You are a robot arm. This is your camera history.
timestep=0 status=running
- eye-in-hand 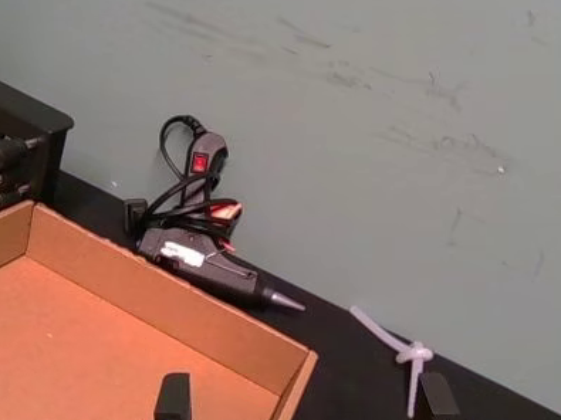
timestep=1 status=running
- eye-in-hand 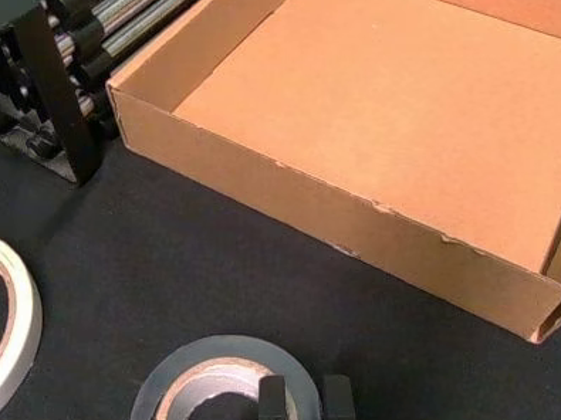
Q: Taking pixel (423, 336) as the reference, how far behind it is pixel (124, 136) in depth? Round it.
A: 0.05 m
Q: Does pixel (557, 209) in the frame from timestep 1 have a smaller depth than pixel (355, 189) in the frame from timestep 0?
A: yes
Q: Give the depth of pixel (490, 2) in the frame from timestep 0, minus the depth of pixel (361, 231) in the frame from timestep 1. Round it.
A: 0.12 m
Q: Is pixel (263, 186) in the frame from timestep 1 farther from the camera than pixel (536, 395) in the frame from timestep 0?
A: no
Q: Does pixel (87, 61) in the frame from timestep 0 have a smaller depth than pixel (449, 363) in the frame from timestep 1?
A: no
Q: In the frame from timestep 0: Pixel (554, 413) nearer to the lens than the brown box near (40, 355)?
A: no
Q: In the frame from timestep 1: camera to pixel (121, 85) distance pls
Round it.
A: 0.24 m
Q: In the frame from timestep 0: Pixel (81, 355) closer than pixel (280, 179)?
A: yes
